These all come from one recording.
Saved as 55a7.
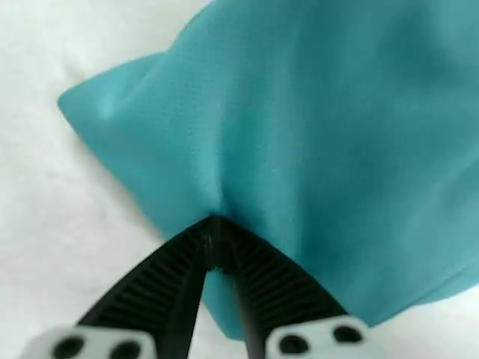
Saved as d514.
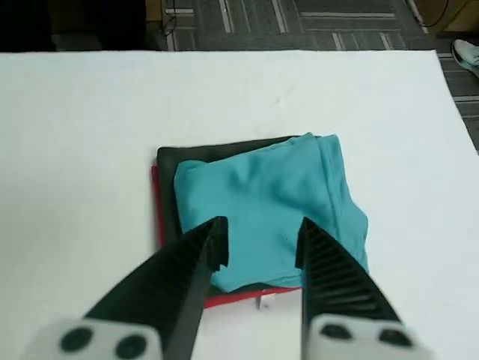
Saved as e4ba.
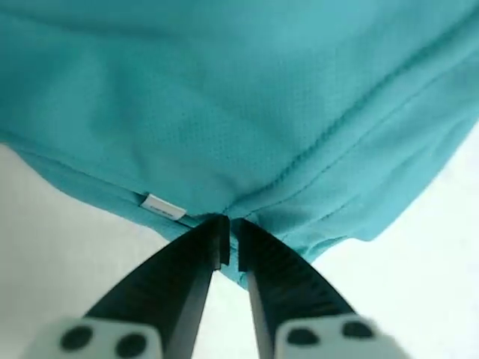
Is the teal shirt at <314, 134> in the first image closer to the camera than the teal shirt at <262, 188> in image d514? yep
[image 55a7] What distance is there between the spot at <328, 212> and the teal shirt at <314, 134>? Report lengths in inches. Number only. 1.2
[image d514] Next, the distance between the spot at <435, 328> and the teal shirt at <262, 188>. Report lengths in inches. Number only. 9.2
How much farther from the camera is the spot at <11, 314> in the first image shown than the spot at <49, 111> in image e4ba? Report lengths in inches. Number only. 1.1
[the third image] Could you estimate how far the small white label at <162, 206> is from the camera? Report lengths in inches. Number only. 5.1
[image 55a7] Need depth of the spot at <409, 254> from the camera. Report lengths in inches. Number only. 5.3
